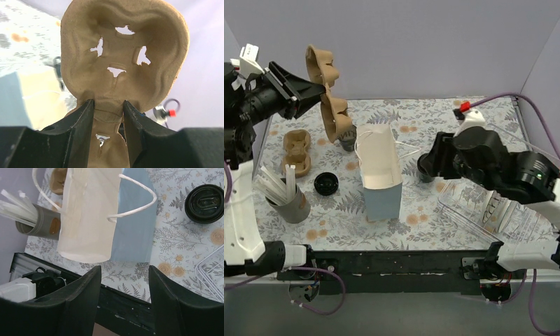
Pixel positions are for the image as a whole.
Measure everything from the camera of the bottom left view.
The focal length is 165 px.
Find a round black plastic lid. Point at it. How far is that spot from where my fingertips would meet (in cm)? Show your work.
Where the fingertips would meet: at (124, 269), depth ≈ 14.9 cm
Round black plastic lid: at (206, 203), depth ≈ 35.8 cm
Forward = object depth - fingertip depth = 35.8 - 14.9 = 20.9 cm
Right of the fingertips ≈ 17.8 cm
Down from the fingertips ≈ -11.9 cm
Distance = √(forward² + right² + down²) = √(20.9² + 17.8² + (-11.9)²) = 29.9 cm
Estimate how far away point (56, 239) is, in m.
0.610
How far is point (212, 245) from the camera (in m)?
0.440
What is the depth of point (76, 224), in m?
0.322
